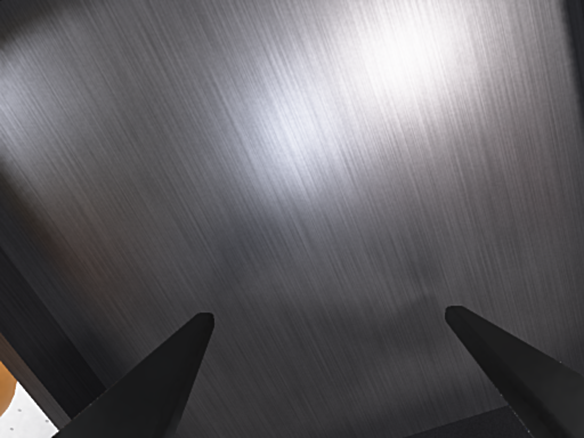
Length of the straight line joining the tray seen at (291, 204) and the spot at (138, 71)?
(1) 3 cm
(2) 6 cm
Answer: (2) 6 cm
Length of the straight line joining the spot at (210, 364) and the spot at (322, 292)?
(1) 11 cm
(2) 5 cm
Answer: (2) 5 cm
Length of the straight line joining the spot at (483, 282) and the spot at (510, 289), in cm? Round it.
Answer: 1 cm
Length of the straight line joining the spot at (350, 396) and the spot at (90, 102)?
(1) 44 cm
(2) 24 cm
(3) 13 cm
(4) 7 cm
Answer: (3) 13 cm
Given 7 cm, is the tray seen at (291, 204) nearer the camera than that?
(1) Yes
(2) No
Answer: (2) No
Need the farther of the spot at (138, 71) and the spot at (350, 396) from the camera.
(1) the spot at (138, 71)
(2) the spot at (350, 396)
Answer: (2) the spot at (350, 396)
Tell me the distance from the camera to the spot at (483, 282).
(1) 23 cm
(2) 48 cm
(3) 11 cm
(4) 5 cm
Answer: (3) 11 cm
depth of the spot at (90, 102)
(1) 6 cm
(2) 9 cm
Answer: (2) 9 cm
